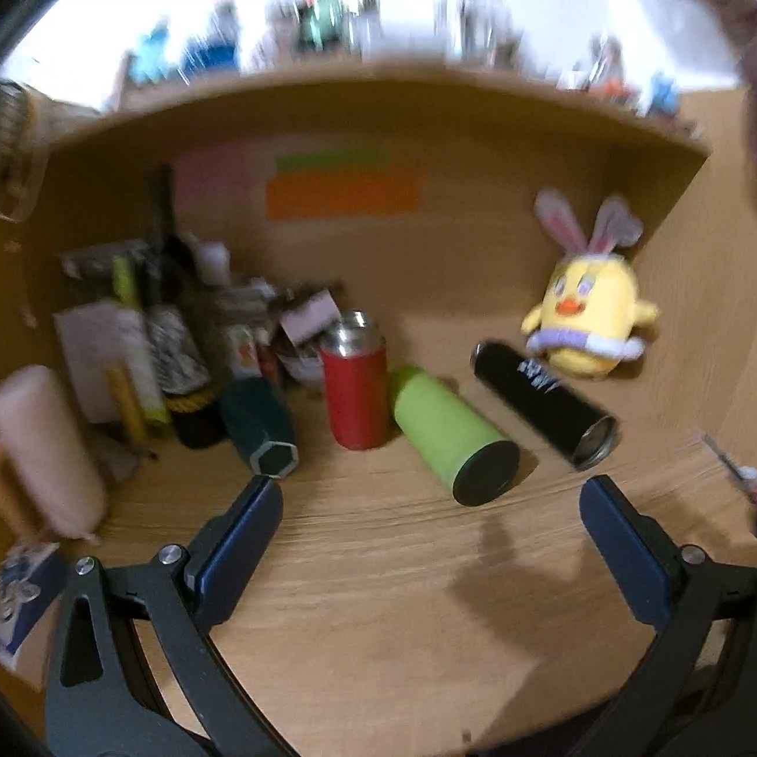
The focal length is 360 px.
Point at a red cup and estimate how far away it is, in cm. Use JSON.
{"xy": [355, 392], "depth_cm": 31.6}
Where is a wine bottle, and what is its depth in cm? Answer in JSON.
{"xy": [185, 349], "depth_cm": 28.2}
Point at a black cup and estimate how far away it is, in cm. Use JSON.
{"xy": [543, 402], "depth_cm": 34.6}
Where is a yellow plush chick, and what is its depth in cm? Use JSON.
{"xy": [593, 326], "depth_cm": 43.2}
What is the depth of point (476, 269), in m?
0.52
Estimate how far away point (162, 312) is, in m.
0.26
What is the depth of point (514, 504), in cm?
29.1
